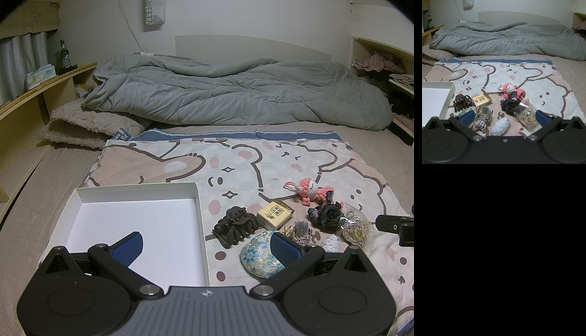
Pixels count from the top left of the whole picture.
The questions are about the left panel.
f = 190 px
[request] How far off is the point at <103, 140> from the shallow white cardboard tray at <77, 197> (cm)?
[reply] 33.4 cm
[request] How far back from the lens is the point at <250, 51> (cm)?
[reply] 101.8 cm
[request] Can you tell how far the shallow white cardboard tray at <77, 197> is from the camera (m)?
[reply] 0.419 m
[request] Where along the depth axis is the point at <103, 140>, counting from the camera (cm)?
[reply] 66.8 cm
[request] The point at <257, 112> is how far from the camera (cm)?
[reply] 79.2 cm
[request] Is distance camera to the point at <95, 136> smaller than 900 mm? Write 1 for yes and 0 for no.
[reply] 1
